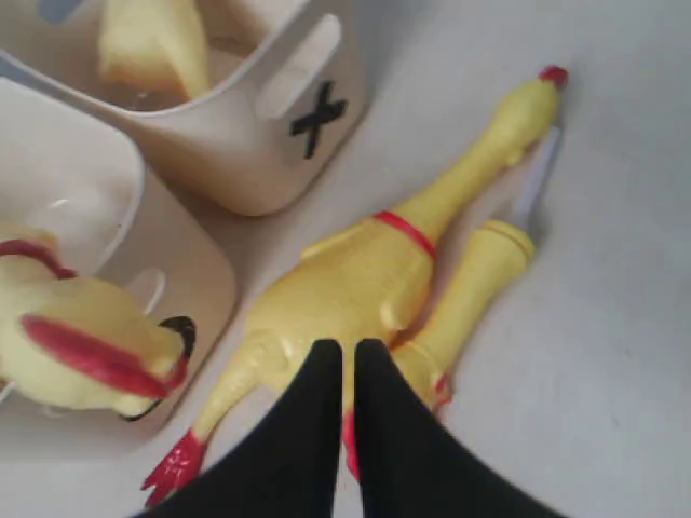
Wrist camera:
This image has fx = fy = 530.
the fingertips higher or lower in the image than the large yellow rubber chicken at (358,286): lower
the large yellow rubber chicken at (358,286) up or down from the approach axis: down
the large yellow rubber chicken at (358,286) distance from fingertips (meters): 0.171
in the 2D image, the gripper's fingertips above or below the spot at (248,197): below
